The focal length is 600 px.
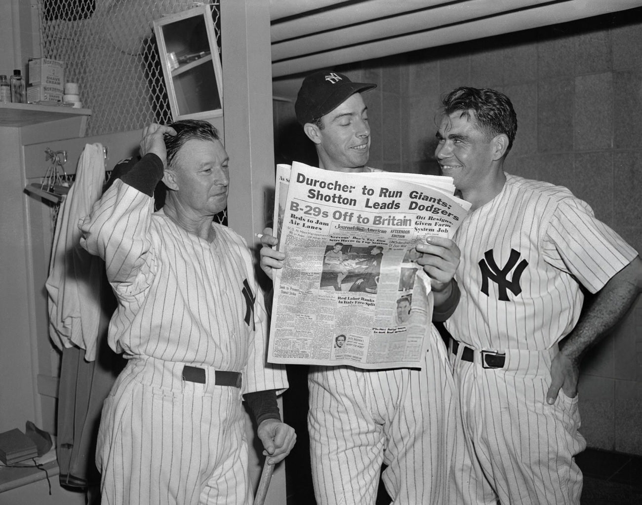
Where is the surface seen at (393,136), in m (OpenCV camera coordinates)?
(0.52, -0.83, 4.24)

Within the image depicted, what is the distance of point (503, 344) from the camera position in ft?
5.56

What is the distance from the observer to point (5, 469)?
244cm

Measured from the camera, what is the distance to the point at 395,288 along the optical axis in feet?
4.93

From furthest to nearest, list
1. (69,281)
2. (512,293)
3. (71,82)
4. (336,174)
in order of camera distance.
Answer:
1. (71,82)
2. (69,281)
3. (512,293)
4. (336,174)

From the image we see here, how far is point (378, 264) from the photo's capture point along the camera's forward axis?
4.86 feet

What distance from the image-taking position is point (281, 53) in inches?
112

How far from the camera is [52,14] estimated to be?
268 centimetres

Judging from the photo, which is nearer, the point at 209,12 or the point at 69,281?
the point at 209,12

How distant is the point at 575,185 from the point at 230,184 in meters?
2.68

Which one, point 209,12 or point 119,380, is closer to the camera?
point 119,380

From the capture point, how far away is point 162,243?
1475mm

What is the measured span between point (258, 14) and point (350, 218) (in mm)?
804

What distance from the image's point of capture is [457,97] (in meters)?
1.81

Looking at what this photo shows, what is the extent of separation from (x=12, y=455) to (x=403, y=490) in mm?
1724

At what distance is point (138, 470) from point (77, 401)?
0.92 metres

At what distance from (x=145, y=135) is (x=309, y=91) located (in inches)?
19.9

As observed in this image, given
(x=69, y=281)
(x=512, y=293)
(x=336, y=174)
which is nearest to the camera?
(x=336, y=174)

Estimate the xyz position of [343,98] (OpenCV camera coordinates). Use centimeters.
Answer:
(7, -44, 169)

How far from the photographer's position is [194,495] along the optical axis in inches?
57.2

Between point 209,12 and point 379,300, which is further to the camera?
point 209,12

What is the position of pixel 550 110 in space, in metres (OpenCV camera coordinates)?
(1.46, -0.91, 3.80)

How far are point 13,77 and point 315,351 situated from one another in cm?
196
